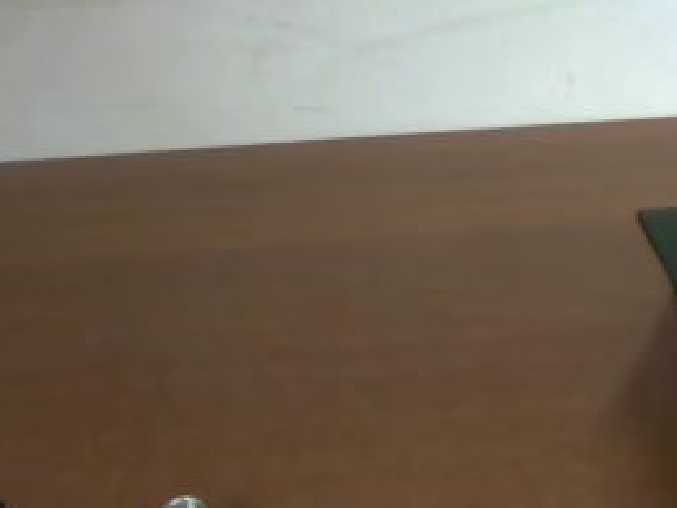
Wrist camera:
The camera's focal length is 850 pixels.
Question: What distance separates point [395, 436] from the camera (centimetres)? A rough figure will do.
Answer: Roughly 35 cm.

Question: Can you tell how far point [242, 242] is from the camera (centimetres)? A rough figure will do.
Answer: It's roughly 50 cm from the lens.

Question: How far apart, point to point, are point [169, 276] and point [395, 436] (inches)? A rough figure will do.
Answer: Close to 7 in.

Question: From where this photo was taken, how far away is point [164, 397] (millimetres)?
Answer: Roughly 384 mm from the viewpoint.

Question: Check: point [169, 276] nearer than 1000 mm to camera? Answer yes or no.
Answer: yes

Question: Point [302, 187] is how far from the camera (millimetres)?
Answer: Looks like 549 mm.

